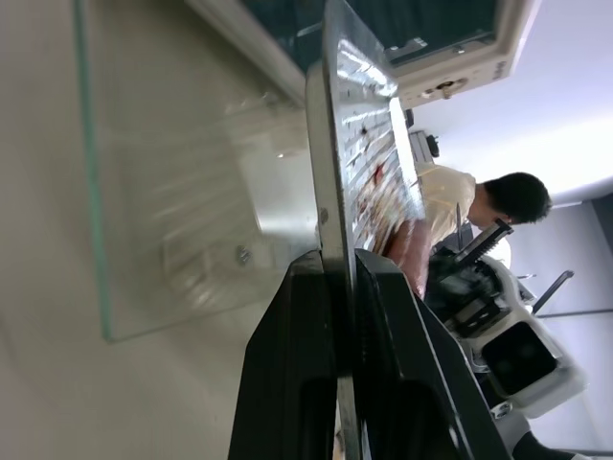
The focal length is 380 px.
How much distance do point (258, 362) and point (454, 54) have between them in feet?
1.03

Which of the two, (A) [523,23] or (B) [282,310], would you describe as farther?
(A) [523,23]

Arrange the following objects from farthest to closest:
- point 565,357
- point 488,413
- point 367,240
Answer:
point 565,357 → point 367,240 → point 488,413

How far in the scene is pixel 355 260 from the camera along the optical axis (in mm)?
81

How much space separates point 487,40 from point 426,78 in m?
0.05

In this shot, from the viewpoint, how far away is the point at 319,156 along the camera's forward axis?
7.5cm

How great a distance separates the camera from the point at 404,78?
31.9 centimetres

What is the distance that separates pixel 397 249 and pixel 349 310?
0.344ft

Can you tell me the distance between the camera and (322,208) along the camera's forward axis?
0.08m

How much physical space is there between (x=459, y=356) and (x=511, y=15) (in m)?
0.30

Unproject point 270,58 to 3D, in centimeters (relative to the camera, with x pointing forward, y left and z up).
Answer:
(25.2, 2.4, 11.6)

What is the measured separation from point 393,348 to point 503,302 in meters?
0.23

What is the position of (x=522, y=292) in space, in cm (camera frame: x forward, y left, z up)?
(26.2, -15.1, -4.3)

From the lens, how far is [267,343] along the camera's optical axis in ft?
0.21

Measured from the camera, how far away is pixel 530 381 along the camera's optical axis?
9.14 inches

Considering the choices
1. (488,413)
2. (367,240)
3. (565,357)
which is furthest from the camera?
(565,357)

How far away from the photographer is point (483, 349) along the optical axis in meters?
0.25

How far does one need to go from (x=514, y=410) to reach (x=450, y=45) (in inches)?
10.74

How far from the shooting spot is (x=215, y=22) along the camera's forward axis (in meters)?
0.21

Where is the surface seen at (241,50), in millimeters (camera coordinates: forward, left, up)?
(236, 40, 114)

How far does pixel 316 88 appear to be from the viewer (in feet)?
0.24

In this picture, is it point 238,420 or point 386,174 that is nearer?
point 238,420
